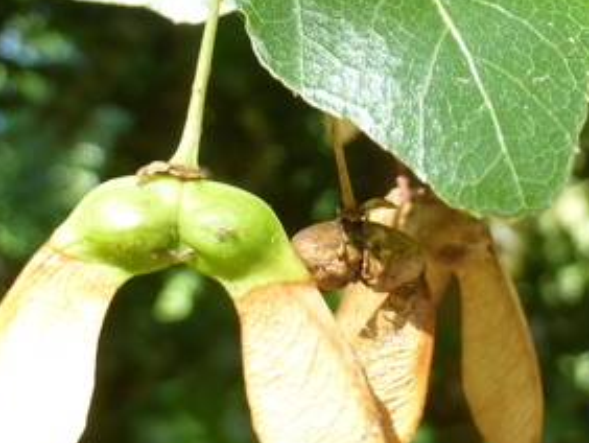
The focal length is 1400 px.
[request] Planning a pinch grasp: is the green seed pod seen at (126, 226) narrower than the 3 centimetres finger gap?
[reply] Yes
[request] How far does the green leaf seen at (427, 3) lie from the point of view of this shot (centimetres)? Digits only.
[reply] 12.6
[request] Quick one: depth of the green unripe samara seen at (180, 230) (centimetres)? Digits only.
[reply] 12.9
